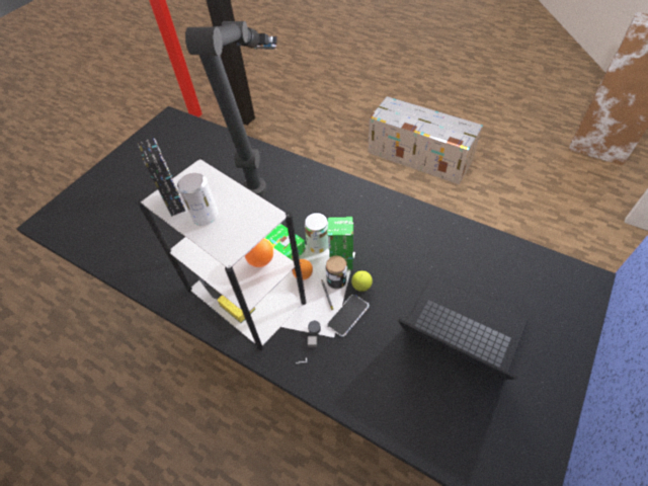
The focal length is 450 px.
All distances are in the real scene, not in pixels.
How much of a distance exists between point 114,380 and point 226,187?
1.394m

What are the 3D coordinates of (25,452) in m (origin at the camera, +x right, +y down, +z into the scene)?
(-1.270, 0.891, 1.904)

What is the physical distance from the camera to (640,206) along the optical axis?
7.708ft

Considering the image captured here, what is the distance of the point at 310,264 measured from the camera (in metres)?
1.476

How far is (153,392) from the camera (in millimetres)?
2032

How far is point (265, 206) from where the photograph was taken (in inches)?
44.28

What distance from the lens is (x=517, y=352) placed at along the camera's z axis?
1.316m

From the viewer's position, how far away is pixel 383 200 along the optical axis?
5.583 ft

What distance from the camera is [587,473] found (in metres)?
0.993

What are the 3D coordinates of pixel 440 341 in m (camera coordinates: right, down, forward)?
(0.301, 0.254, 1.150)

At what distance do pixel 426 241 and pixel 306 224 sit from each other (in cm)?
43.6

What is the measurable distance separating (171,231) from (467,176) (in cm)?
184.1

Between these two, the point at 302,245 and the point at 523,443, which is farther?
the point at 302,245

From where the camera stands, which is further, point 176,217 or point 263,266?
point 263,266

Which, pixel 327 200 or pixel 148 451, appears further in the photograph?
pixel 148 451

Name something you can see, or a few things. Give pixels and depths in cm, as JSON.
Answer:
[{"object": "jar", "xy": [336, 272], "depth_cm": 139.7}, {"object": "can", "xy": [197, 198], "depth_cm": 101.8}, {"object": "phone", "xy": [347, 315], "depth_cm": 140.8}, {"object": "box", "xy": [341, 239], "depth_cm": 138.4}]

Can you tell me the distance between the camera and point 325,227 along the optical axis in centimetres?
147.9

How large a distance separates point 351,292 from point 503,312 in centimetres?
47.6
